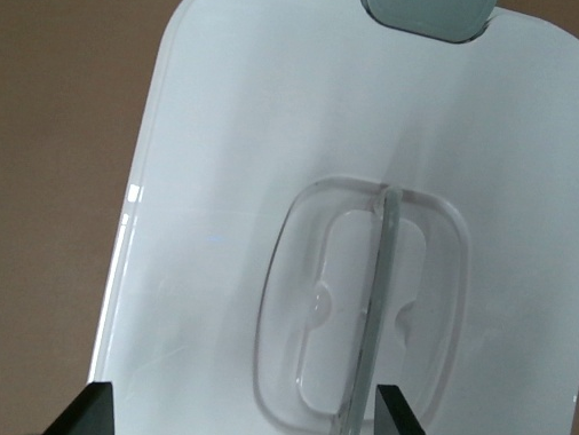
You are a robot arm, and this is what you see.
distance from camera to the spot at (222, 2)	216 mm
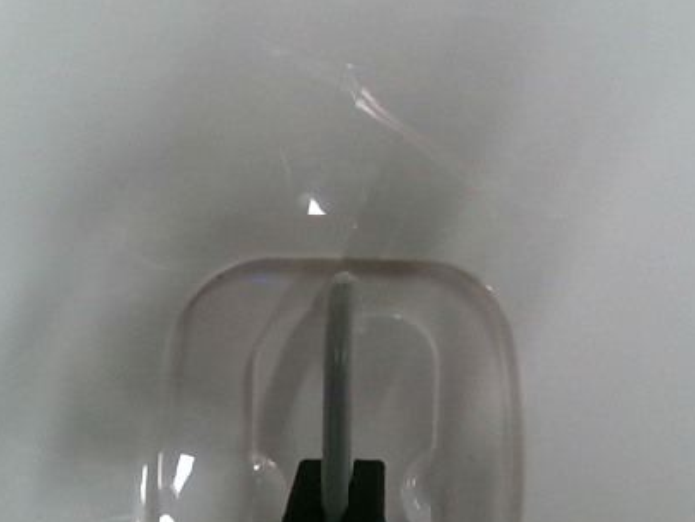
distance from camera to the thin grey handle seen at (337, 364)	163 mm
